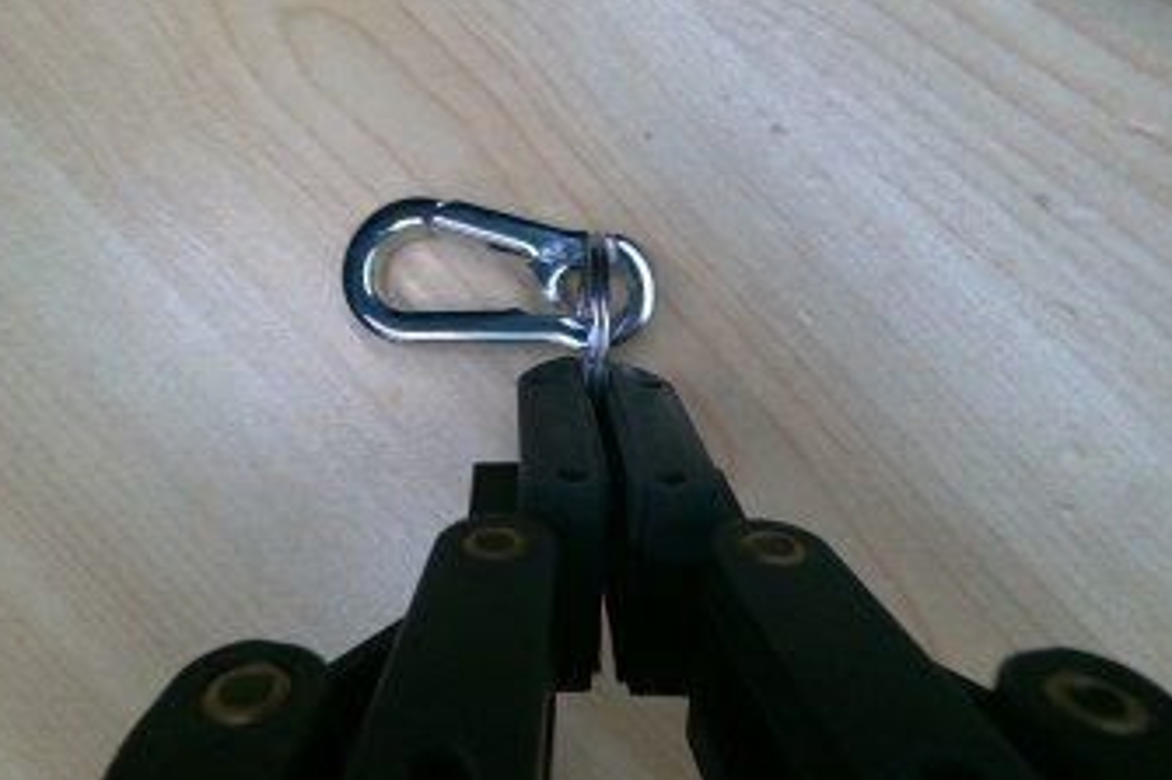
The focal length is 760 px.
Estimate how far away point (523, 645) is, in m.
0.059
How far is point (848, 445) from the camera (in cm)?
11.6
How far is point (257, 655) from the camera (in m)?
0.061
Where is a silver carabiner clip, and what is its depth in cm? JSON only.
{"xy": [561, 250], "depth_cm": 11.7}
